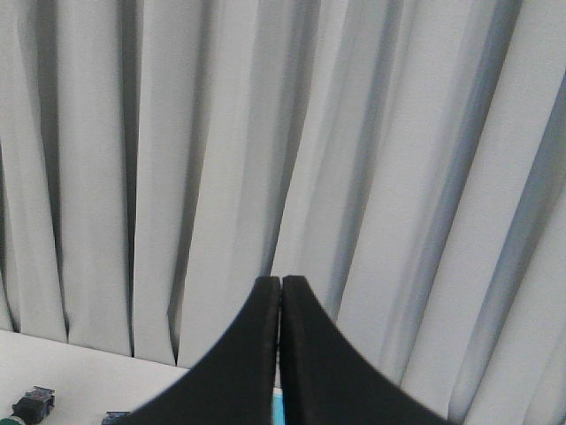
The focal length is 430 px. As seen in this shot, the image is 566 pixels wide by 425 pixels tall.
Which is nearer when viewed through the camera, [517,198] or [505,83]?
[505,83]

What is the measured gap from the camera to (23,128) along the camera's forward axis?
23.78 inches

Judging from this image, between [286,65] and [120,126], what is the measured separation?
0.815 feet

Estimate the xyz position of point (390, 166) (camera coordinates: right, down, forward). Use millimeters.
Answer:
(136, -49, 566)

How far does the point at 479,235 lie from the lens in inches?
22.47

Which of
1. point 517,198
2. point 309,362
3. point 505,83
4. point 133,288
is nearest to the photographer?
point 309,362

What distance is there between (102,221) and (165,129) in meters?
0.186

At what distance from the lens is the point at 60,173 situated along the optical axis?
65.4cm

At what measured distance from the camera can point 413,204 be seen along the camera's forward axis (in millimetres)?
571

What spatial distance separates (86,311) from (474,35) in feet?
2.316

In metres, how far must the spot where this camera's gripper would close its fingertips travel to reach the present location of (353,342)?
0.592

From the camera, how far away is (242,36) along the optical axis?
0.522 meters

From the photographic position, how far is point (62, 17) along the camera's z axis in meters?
0.557

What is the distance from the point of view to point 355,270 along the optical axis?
62.7cm

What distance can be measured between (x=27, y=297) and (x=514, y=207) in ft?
2.499

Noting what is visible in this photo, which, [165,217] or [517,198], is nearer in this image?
[517,198]

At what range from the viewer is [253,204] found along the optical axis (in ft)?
2.003

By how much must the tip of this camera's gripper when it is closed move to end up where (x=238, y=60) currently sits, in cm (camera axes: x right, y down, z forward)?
(-6.0, -20.7, 41.7)

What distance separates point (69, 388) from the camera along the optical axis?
0.678 meters

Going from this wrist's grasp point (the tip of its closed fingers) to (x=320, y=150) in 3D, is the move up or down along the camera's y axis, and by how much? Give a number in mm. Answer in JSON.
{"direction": "up", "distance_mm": 101}

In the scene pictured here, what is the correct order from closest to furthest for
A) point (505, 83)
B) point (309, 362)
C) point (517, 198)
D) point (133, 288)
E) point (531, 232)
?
1. point (309, 362)
2. point (505, 83)
3. point (517, 198)
4. point (531, 232)
5. point (133, 288)

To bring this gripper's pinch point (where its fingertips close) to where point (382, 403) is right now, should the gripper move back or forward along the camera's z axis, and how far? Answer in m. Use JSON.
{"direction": "back", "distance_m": 0.055}

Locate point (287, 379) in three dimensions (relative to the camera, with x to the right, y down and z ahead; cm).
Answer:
(0.0, 3.7, 9.1)

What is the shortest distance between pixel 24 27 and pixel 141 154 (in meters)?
0.209

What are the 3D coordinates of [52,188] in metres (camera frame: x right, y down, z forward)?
(-0.356, -0.023, 0.666)

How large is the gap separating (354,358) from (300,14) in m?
0.527

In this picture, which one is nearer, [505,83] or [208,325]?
[505,83]
